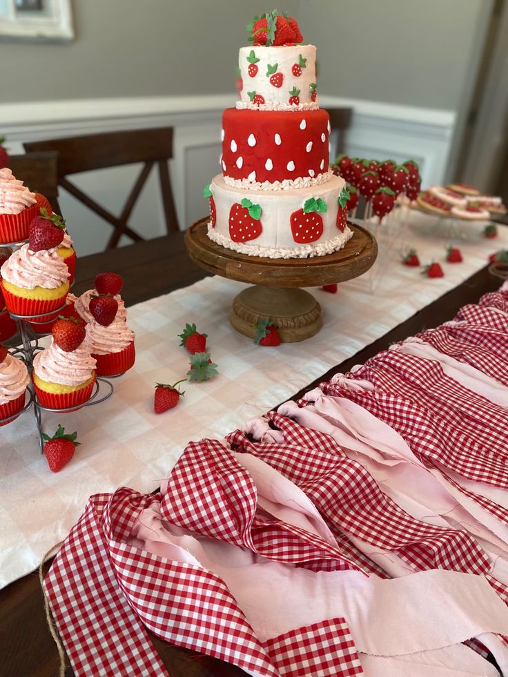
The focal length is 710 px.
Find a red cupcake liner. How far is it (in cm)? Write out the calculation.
Position in the image: (64, 397)
Opposite edges: (38, 399), (91, 394)
Size in pixels = √((91 − 38)² + (399 − 394)²) = 53 px
Real size ≈ 5.5 cm
Depth = focal length × real size / size in pixels = 710 × 5.5 / 53 = 73.7 cm
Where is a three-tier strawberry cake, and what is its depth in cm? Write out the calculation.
Position in the image: (277, 154)
Opposite edges: (275, 12), (279, 256)
Size in pixels = √((279 − 275)² + (256 − 12)²) = 244 px
Real size ≈ 32.6 cm
Depth = focal length × real size / size in pixels = 710 × 32.6 / 244 = 94.9 cm
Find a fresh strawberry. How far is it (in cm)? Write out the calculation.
Position in the image: (59, 448)
Opposite edges: (52, 471), (64, 428)
Size in pixels = √((64 − 52)² + (471 − 428)²) = 45 px
Real size ≈ 4.8 cm
Depth = focal length × real size / size in pixels = 710 × 4.8 / 45 = 75.7 cm
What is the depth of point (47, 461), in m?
0.762
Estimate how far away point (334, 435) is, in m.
0.783
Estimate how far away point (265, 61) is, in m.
0.928
